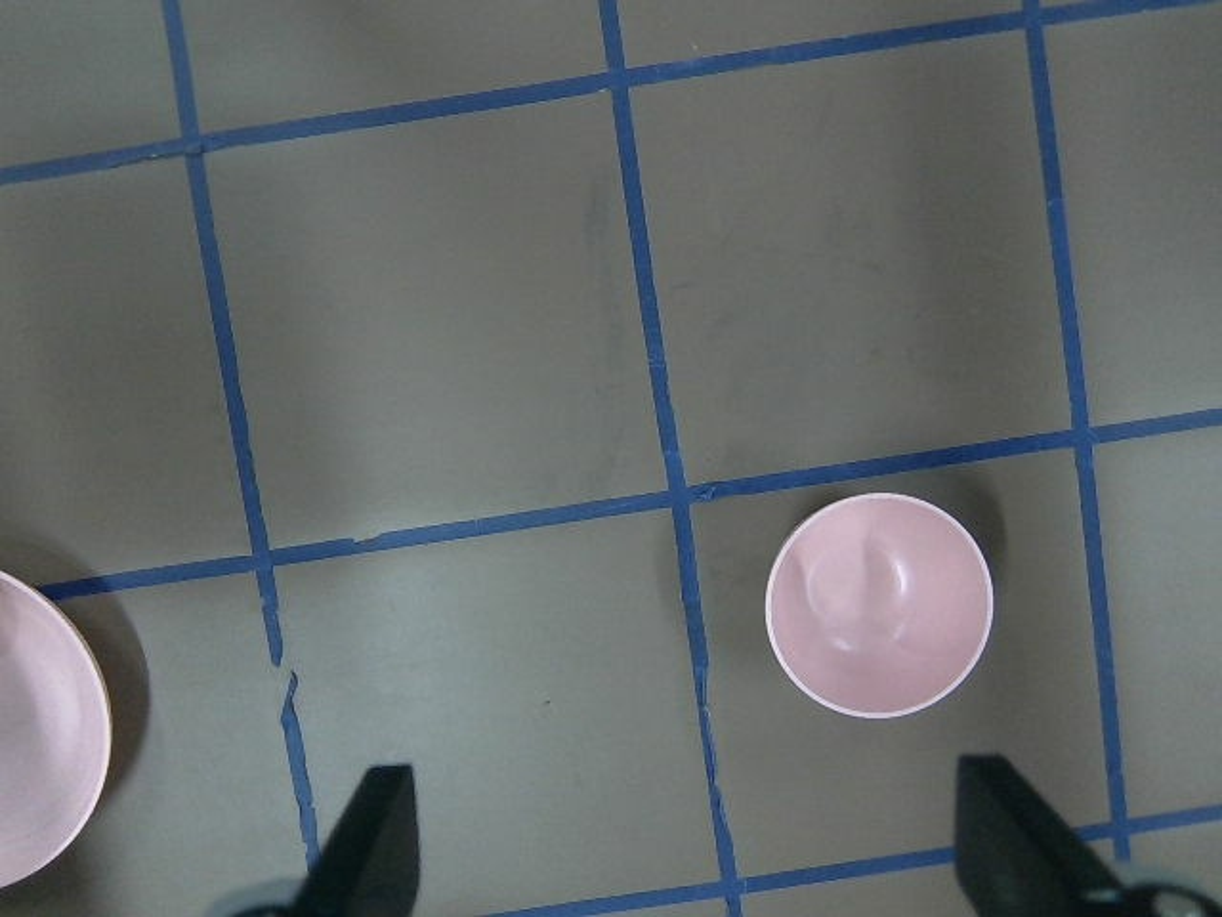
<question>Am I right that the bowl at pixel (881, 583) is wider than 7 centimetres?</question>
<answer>yep</answer>
